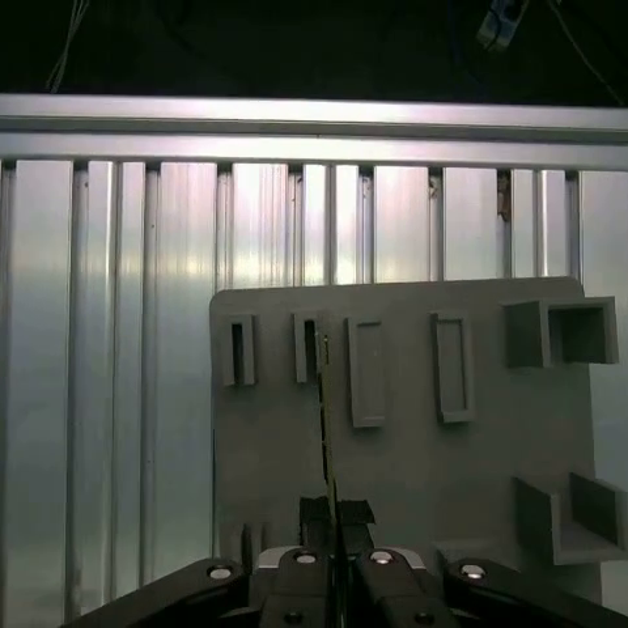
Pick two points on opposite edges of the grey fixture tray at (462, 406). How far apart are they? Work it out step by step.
True size ≈ 20.7 cm
Edge pixels: (215, 449), (592, 438)
Size in pixels = √((592 - 215)² + (449 - 438)²) = 377 px
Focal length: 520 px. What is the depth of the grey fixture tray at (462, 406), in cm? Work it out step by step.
Distance = focal length · true size / size in pixels = 520 · 20.7 / 377 = 28.6 cm
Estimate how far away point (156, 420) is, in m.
0.283
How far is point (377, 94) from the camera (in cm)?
113.0
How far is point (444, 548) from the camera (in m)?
0.275
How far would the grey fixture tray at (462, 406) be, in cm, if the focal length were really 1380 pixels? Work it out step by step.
Distance = focal length · true size / size in pixels = 1380 · 20.7 / 377 = 75.8 cm
